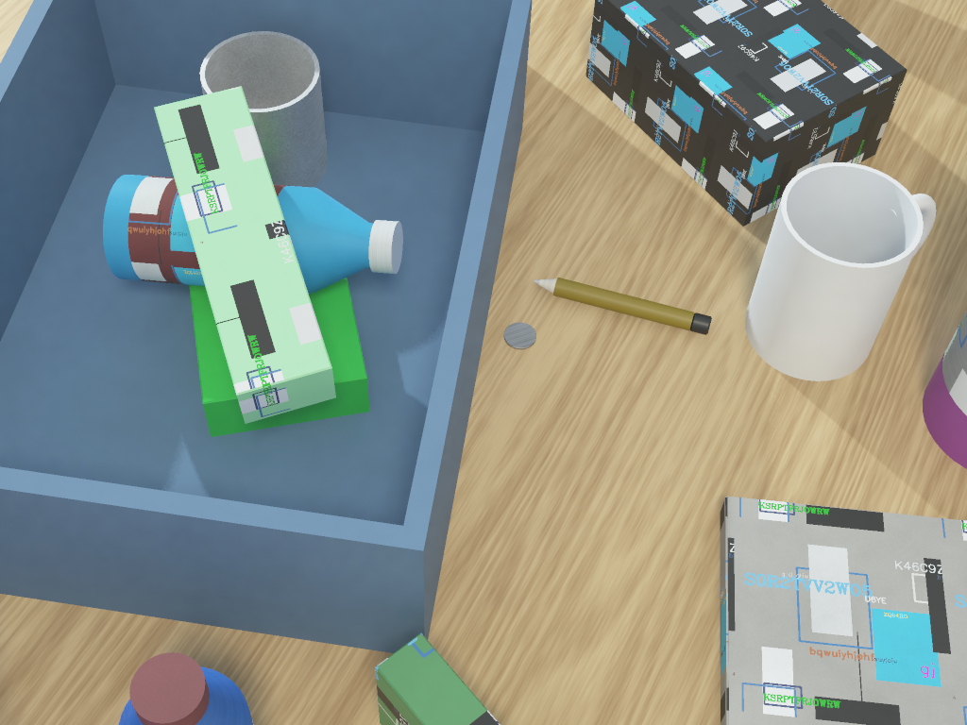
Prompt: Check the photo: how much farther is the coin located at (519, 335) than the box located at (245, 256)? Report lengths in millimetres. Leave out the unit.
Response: 137

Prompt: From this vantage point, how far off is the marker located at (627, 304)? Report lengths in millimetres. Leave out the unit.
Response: 838

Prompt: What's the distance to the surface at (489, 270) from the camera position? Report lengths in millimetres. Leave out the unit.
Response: 801

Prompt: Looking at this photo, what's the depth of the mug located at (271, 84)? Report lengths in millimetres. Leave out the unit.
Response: 901

